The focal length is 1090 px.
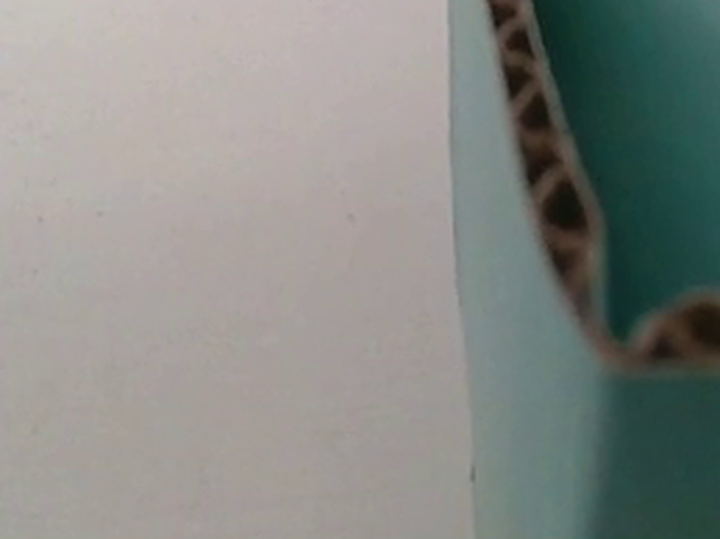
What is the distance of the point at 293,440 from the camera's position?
14.5 centimetres

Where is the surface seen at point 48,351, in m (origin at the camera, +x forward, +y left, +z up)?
(0.149, 0.040, -0.011)

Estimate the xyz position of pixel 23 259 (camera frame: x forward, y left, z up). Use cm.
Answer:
(15.3, 4.4, 0.1)

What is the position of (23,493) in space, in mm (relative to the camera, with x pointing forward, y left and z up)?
(144, 41, -28)

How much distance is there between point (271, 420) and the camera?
0.146 meters

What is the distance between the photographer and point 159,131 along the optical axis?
159 mm

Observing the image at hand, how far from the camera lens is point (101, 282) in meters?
0.152

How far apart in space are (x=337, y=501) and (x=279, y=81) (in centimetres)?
6.1

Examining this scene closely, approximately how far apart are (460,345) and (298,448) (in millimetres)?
25

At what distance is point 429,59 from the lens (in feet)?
0.534

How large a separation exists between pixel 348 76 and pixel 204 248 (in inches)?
1.30

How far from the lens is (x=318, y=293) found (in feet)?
0.497

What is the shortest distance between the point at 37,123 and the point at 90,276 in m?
0.024

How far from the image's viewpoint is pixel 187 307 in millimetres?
151

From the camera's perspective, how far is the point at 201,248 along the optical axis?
15.4 cm

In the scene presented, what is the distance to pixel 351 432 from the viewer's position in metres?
0.146
